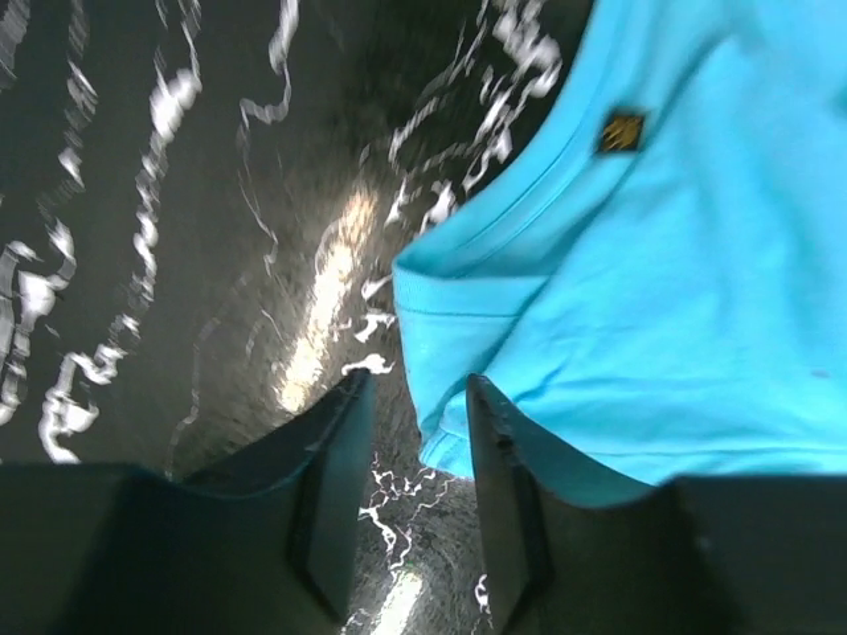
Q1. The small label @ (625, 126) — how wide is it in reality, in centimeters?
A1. 1.5 cm

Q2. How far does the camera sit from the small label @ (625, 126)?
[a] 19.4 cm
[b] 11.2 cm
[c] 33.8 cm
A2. a

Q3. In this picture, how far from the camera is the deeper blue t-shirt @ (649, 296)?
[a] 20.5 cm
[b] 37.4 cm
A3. a

